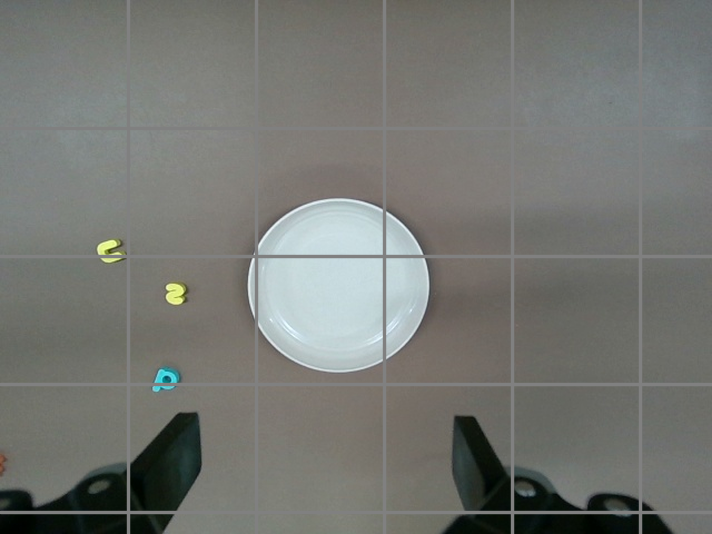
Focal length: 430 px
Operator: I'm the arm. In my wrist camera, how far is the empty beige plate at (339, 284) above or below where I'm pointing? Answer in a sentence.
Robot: Seen from the wrist camera, the empty beige plate at (339, 284) sits off the gripper axis vertically, at 0.004 meters up.
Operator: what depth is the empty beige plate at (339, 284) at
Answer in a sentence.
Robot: The estimated depth of the empty beige plate at (339, 284) from the camera is 0.491 meters.
